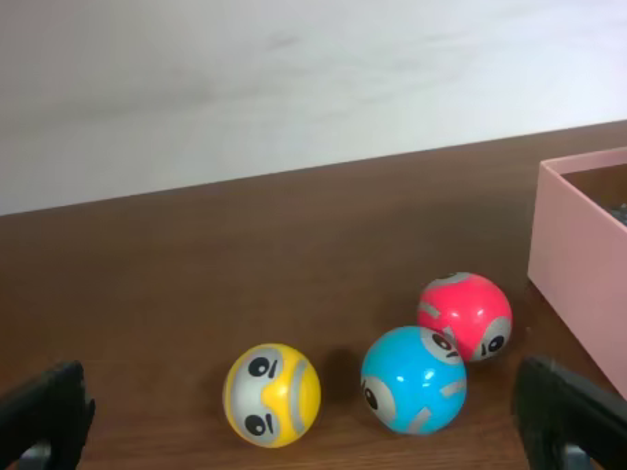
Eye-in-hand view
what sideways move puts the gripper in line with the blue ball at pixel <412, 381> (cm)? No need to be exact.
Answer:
Right 6 centimetres
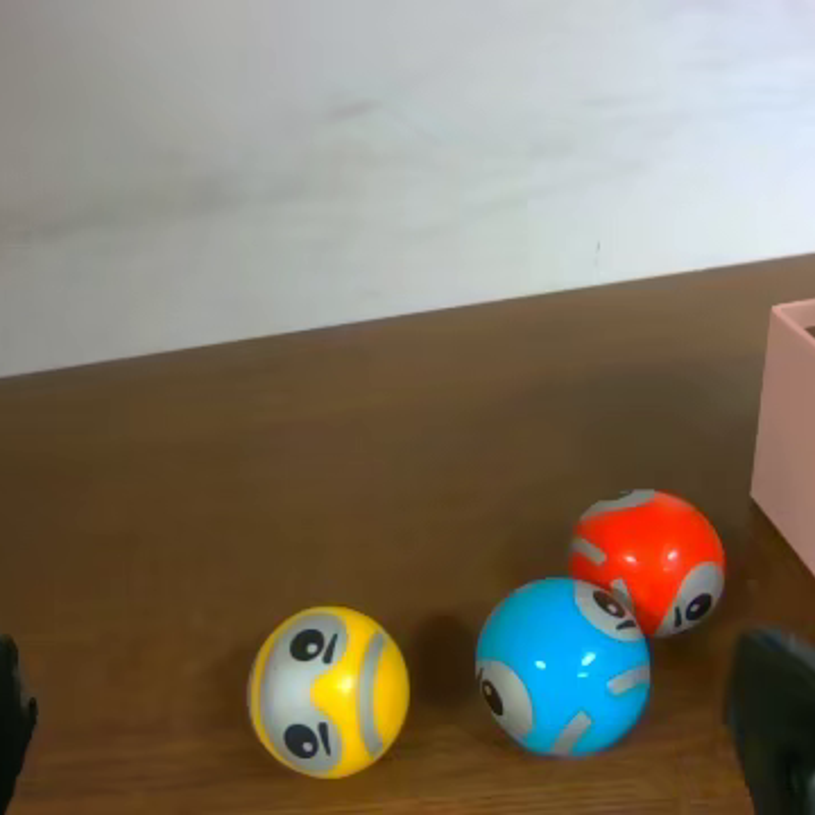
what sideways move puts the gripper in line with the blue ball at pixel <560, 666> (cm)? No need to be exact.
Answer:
Right 6 centimetres
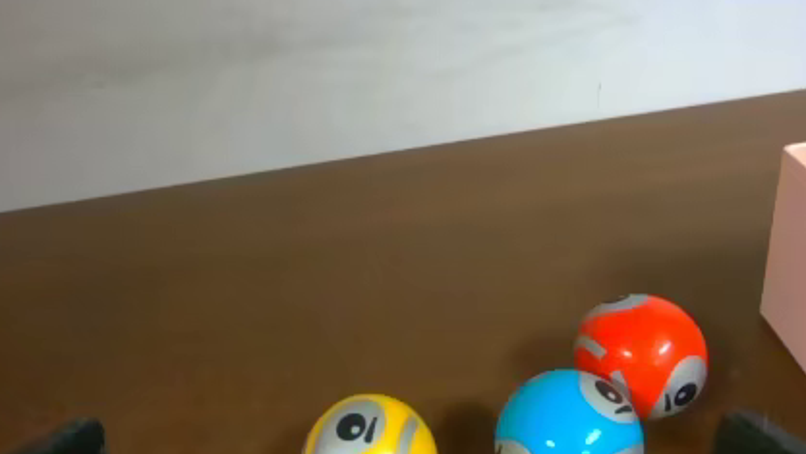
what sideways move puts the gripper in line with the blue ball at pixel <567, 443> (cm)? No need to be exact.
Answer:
Right 6 centimetres
